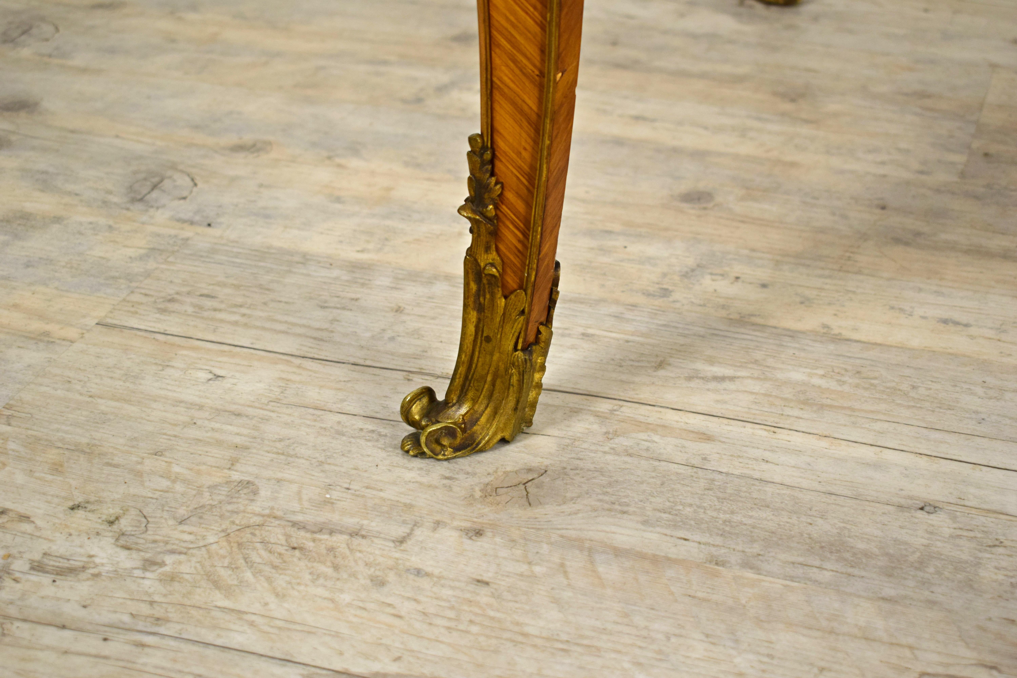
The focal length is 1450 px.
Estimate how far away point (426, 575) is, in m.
0.588
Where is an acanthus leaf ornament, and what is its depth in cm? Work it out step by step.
Pixel: (482, 345)
Edges: (470, 451), (482, 137)
Size in the image = sqrt((482 - 470)^2 + (451 - 137)^2) = 314 px
Real size ≈ 13.5 cm
Depth = focal length * real size / size in the image = 1450 * 13.5 / 314 = 62.3 cm
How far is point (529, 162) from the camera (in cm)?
56.7
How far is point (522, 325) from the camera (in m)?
0.608
